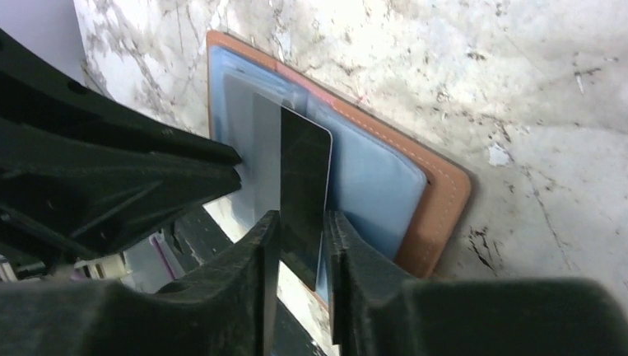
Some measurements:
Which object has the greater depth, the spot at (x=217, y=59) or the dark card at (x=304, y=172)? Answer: spot at (x=217, y=59)
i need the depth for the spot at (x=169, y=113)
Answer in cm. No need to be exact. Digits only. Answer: 30
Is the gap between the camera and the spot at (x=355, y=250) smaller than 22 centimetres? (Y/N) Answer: Y
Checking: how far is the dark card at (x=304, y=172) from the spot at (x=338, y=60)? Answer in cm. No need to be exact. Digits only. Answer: 5
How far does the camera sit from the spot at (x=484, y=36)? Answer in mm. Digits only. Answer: 89
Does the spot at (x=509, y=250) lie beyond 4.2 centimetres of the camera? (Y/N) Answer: Y
